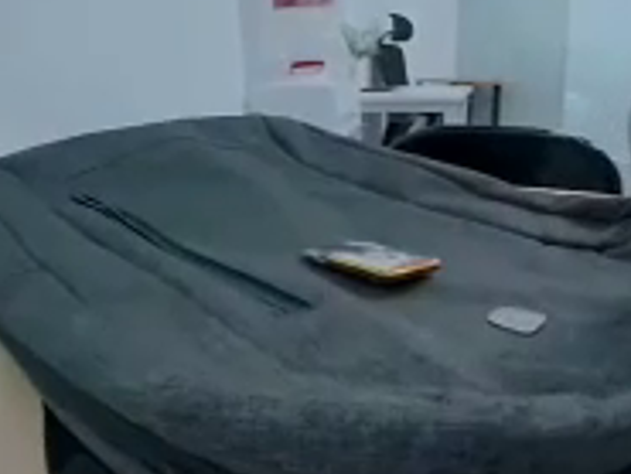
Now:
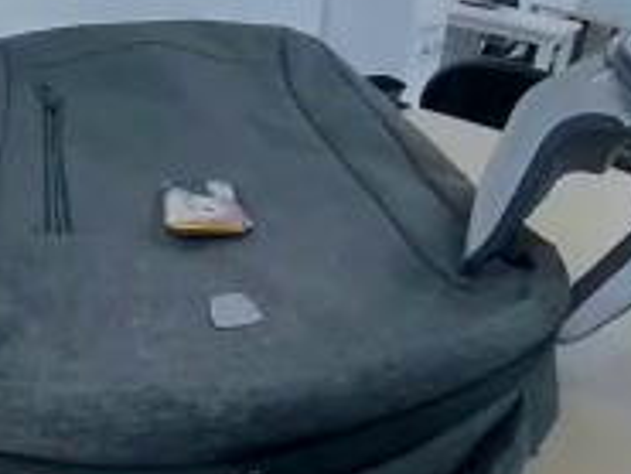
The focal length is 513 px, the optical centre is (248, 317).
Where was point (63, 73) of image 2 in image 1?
[95, 178]
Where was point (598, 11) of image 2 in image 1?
[476, 73]
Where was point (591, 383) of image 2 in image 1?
out of view
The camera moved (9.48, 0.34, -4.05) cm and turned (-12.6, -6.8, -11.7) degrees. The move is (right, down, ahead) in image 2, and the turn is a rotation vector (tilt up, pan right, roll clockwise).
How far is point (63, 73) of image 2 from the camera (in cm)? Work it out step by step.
Match in image 1: (95, 178)
Lens distortion: too large to triangulate
Depth ≈ 35.0 cm
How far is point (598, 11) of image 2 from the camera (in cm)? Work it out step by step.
Match in image 1: (476, 73)
Lens distortion: too large to triangulate
Depth ≈ 284.8 cm
